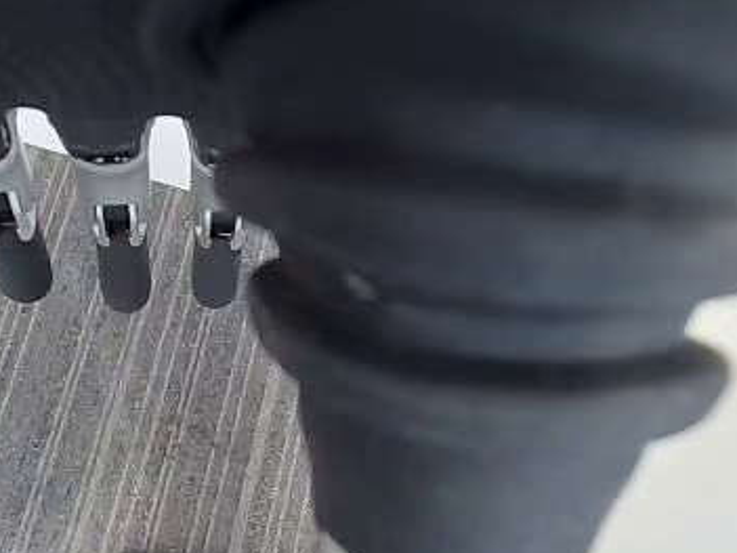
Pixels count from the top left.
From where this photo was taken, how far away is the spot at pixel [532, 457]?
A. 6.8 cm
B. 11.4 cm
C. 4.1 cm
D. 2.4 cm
A
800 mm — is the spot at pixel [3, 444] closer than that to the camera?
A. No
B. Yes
B
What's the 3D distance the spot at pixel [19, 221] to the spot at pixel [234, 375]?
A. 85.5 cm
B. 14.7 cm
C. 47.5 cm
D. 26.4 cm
C
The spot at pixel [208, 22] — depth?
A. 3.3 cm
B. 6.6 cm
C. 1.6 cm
B
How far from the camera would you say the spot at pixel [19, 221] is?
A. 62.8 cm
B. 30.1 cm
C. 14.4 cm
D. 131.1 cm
C
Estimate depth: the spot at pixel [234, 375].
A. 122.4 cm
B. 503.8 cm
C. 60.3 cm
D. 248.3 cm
C
